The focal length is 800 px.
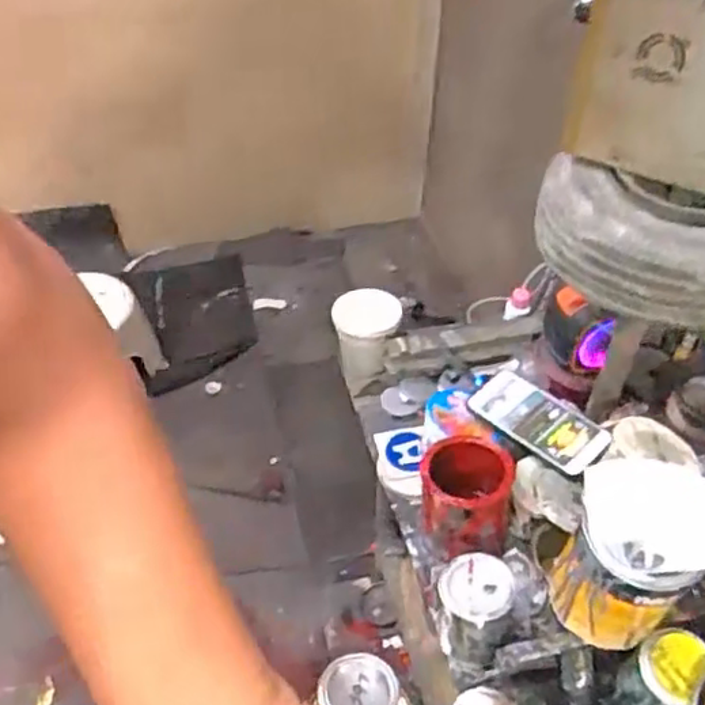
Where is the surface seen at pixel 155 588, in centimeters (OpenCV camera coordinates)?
(-7.5, 8.9, 29.5)

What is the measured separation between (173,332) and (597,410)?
4.695 ft

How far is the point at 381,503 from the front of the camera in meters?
1.452

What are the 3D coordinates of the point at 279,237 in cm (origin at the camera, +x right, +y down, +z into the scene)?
(-22.7, -35.0, 249.6)

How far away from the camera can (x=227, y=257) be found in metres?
2.420

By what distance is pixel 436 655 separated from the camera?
1139 millimetres

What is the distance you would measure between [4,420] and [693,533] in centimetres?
59.6

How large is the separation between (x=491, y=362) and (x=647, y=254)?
447 mm

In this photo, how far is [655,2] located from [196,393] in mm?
1501

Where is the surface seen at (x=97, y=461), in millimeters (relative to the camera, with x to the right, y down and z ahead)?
(-99, 42, 306)

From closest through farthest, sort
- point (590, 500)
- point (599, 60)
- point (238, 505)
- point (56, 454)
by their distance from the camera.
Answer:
point (56, 454), point (599, 60), point (590, 500), point (238, 505)

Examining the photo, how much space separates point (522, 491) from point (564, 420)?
10.0 cm

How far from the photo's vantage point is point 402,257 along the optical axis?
245.7cm

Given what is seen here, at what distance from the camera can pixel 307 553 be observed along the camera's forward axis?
1630 millimetres

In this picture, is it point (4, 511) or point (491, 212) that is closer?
point (4, 511)

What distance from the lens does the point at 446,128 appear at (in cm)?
218.3

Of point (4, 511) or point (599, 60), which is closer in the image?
point (4, 511)

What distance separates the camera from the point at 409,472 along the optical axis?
1.021 meters

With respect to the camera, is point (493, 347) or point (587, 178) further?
point (493, 347)

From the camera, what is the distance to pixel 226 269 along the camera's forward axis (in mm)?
2403

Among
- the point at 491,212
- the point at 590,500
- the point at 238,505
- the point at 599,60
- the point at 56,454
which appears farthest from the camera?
the point at 491,212

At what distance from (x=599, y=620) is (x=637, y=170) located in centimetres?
41.3

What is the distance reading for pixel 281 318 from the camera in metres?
2.174
